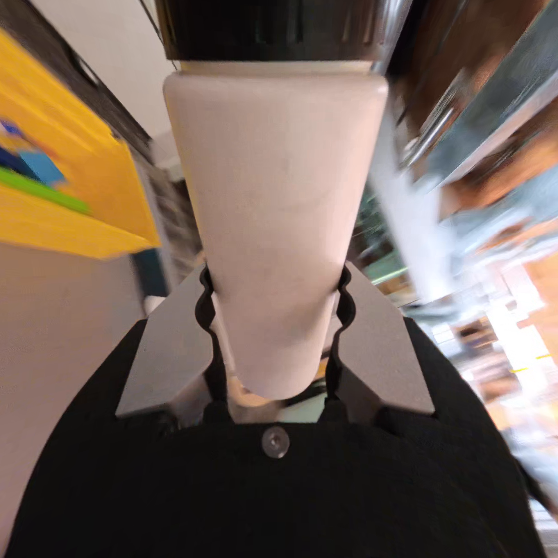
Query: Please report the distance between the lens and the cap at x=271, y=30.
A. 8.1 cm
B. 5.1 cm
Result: B. 5.1 cm
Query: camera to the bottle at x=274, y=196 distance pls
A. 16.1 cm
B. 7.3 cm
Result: B. 7.3 cm
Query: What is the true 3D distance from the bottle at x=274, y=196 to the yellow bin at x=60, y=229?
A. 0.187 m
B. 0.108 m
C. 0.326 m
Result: C. 0.326 m
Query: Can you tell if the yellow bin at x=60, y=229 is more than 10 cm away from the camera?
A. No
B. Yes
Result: B. Yes
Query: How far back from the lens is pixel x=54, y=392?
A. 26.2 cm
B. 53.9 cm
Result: A. 26.2 cm
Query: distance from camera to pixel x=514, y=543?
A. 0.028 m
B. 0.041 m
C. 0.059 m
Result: B. 0.041 m
